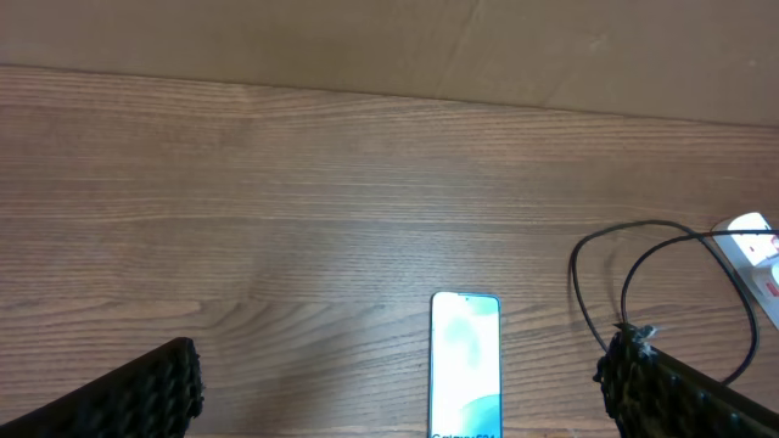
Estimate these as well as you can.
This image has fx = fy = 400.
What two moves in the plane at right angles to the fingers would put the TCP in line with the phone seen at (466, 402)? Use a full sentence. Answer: In the plane at right angles to the fingers, the tool must move to align with the phone by 7.8 centimeters right and 27.3 centimeters down.
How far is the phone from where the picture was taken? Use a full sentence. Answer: The phone sits 40.3 centimeters from the camera.
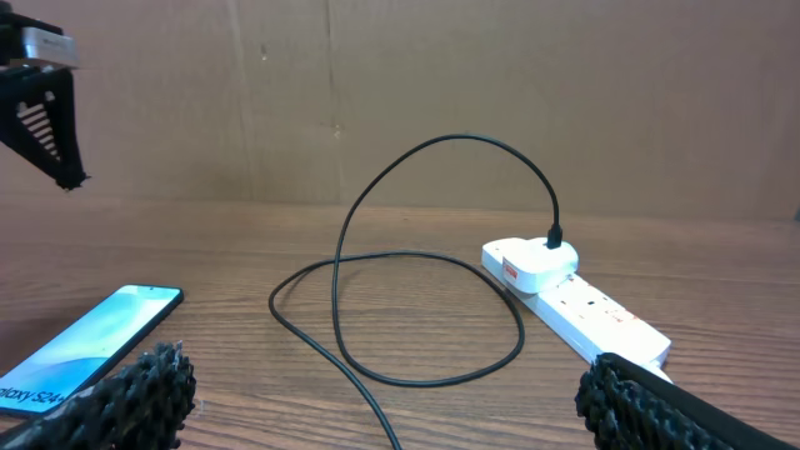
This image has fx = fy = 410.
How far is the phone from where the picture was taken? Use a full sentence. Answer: The phone sits 33.9 centimeters from the camera.
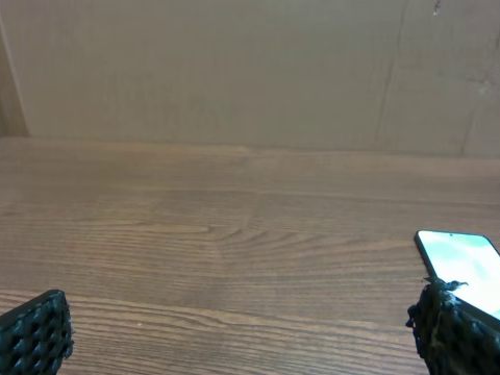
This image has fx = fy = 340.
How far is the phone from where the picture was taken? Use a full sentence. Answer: The phone sits 34.5 centimeters from the camera.
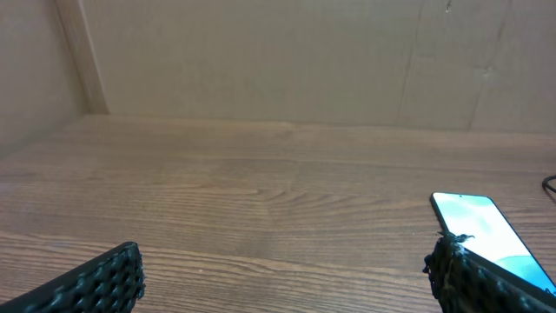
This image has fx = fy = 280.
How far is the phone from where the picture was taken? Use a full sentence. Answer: The phone sits 34.5 centimeters from the camera.
